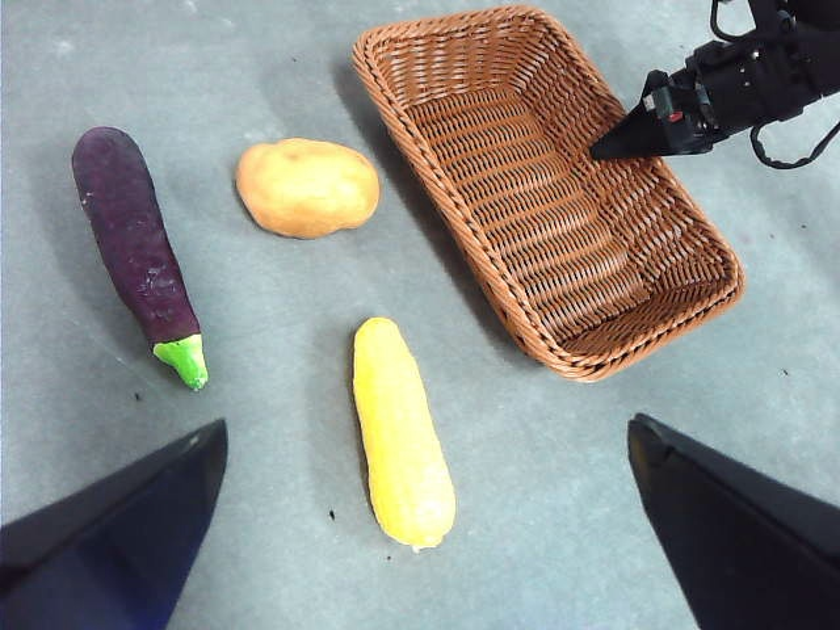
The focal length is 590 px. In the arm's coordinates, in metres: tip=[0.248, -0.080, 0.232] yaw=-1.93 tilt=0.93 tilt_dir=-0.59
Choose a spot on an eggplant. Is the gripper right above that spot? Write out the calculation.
Eggplant: pixel (112, 176)
Spot straight below the gripper: (309, 576)
Gap right in the picture ≈ -0.139 m
Gap up in the picture ≈ 0.203 m
Picture right, in the arm's axes = (cos(yaw), sin(yaw)) = (cos(-1.93), sin(-1.93)) = (-0.352, -0.936)
Picture up, in the arm's axes = (-sin(yaw), cos(yaw)) = (0.936, -0.352)
Move = gap right * picture right + gap up * picture up = -0.139 * (-0.352, -0.936) + 0.203 * (0.936, -0.352) = (0.239, 0.059) m
Target = tip + move = (0.248, -0.080) + (0.239, 0.059) = (0.487, -0.021) m
Length of the move = sqrt(0.239^2 + 0.059^2) = 0.246 m
Lined up (within 0.02 m)? 0.246 >= 0.02, so no
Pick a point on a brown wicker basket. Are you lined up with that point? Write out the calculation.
Brown wicker basket: pixel (596, 259)
Spot straight below the gripper: (309, 576)
Gap right in the picture ≈ 0.202 m
Gap up in the picture ≈ 0.238 m
Picture right, in the arm's axes = (cos(yaw), sin(yaw)) = (cos(-1.93), sin(-1.93)) = (-0.352, -0.936)
Picture up, in the arm's axes = (-sin(yaw), cos(yaw)) = (0.936, -0.352)
Move = gap right * picture right + gap up * picture up = 0.202 * (-0.352, -0.936) + 0.238 * (0.936, -0.352) = (0.152, -0.273) m
Target = tip + move = (0.248, -0.080) + (0.152, -0.273) = (0.400, -0.353) m
Length of the move = sqrt(0.152^2 + (-0.273)^2) = 0.312 m
Lined up (within 0.02 m)? 0.312 >= 0.02, so no
